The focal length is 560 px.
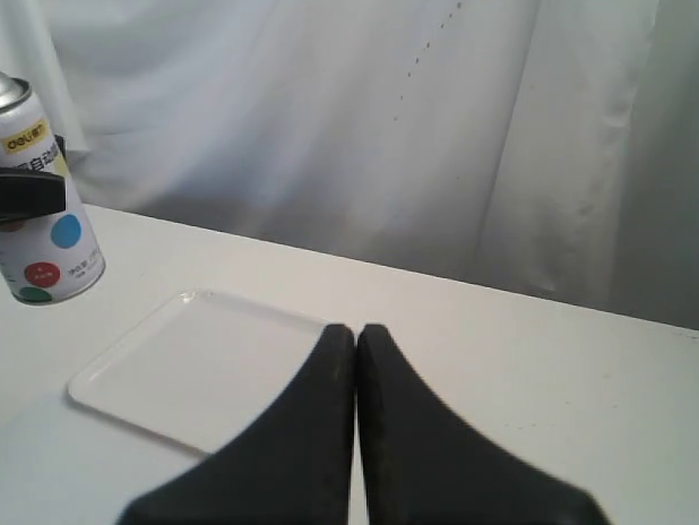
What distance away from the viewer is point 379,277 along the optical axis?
2.334 ft

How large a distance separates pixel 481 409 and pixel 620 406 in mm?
131

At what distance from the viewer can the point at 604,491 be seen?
45.4 cm

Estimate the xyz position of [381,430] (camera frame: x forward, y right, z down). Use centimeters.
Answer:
(7.6, 0.4, 2.3)

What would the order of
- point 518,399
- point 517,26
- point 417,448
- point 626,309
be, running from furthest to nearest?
point 626,309
point 517,26
point 518,399
point 417,448

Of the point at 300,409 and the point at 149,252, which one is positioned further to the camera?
the point at 149,252

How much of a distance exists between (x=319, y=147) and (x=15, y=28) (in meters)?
0.508

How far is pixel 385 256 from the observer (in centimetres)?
93.1

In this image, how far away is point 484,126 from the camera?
78.9cm

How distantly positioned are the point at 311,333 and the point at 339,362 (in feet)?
1.701

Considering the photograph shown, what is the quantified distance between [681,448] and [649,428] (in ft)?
0.093

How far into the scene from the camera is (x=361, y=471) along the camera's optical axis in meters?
0.106

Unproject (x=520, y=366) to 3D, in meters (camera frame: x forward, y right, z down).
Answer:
(0.578, 0.175, 0.105)

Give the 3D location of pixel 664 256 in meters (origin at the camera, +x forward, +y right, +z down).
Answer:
(0.818, 0.457, -0.010)

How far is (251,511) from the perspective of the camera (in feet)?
0.174

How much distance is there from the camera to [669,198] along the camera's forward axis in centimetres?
77.8

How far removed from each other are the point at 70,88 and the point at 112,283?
1.460 feet

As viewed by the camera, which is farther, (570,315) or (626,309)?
(626,309)

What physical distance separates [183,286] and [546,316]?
433 millimetres

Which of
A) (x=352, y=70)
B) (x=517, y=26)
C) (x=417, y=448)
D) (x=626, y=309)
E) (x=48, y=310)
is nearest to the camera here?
(x=417, y=448)

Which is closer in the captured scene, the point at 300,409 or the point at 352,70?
the point at 300,409

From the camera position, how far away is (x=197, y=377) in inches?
21.63

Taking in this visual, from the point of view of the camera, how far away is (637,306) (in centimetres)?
86.6
